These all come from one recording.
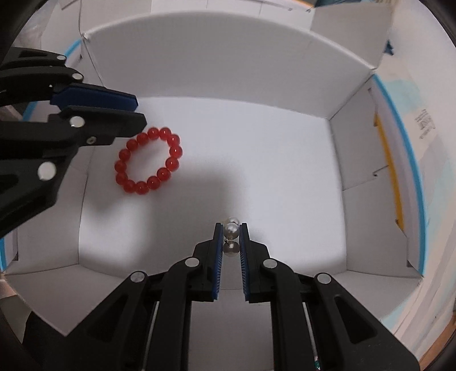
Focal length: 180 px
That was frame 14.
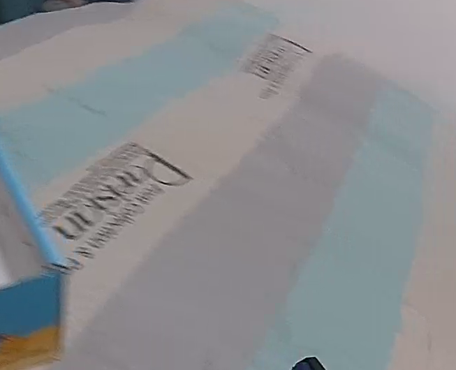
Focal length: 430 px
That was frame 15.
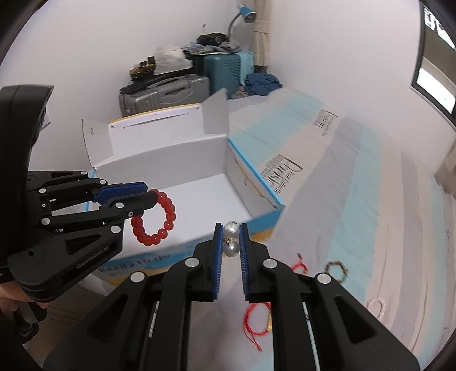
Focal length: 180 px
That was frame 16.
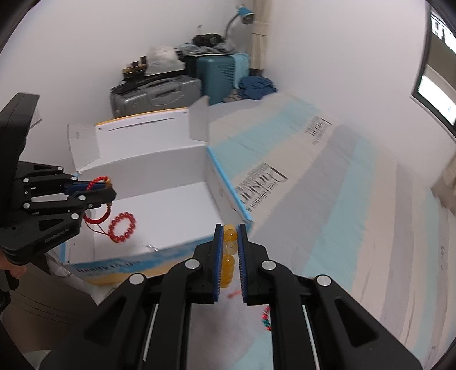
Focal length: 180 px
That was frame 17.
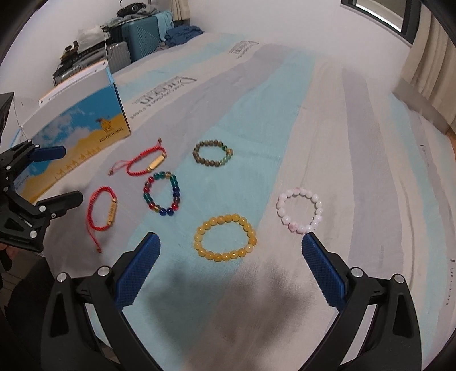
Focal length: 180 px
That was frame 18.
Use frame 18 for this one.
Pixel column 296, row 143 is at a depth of 31.8 cm.
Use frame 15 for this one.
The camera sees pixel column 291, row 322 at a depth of 42.3 cm.
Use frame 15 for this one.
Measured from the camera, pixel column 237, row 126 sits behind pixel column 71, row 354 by 37.6 cm.
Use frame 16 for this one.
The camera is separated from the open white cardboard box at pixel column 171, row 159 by 38.6 cm.
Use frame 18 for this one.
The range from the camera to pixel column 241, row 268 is 18.7 cm.
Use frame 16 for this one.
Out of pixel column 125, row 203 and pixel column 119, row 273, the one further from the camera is pixel column 119, row 273.
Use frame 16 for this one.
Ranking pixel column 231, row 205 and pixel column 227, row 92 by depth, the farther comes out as pixel column 227, row 92.
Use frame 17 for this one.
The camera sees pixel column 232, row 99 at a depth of 97.5 cm.
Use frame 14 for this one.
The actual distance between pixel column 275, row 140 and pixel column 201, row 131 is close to 8.8 cm.
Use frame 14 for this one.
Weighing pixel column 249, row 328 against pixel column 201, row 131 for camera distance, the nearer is pixel column 249, row 328.
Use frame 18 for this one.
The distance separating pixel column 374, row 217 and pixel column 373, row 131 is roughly 34.9 cm.
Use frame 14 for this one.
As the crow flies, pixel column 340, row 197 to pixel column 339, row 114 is 11.5 cm.
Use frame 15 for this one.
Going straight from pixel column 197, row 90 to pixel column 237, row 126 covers 11.4 cm.
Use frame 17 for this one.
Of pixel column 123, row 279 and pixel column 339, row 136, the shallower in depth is pixel column 123, row 279.
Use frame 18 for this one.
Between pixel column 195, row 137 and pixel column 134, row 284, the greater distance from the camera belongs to pixel column 195, row 137.
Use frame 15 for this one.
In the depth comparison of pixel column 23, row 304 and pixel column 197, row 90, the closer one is pixel column 23, row 304.
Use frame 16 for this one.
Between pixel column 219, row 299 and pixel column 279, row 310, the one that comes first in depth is pixel column 279, row 310.
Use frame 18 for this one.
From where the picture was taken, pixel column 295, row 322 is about 14.8 cm away.
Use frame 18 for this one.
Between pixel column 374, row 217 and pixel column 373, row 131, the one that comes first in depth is pixel column 374, row 217.
